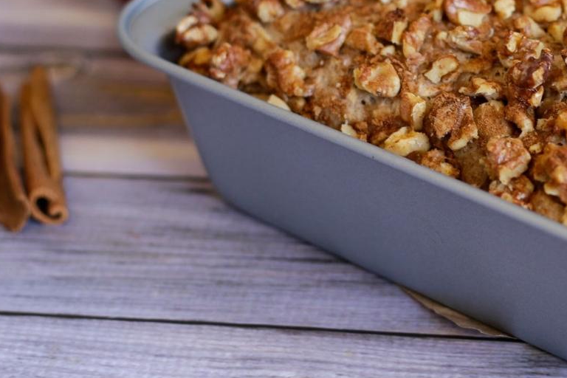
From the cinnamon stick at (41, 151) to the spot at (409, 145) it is one hundred fifty-one millimetres.
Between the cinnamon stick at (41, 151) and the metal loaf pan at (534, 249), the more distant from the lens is the cinnamon stick.
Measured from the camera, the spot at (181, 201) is five hundred thirty-four millimetres away.
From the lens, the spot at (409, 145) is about four hundred sixty-seven millimetres away.
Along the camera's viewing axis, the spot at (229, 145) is four hundred ninety-eight millimetres out.
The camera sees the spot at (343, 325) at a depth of four hundred eighty-seven millimetres.
